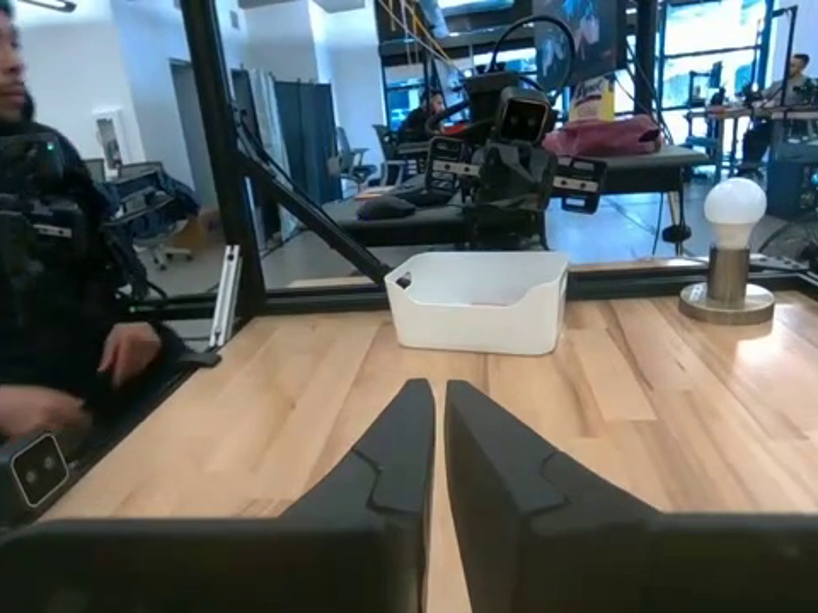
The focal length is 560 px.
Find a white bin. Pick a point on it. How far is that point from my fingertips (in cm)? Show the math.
Where the fingertips would meet: pixel (440, 405), depth ≈ 10.9 cm
White bin: pixel (472, 309), depth ≈ 59.0 cm
Forward = object depth - fingertip depth = 59.0 - 10.9 = 48.1 cm
Right of the fingertips ≈ 8.1 cm
Down from the fingertips ≈ -2.0 cm
Total distance = sqrt(forward^2 + right^2 + down^2) = sqrt(48.1^2 + 8.1^2 + (-2.0)^2) = 48.8 cm
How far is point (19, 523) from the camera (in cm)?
39.7
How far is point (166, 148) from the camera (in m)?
5.05
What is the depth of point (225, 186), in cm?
75.3
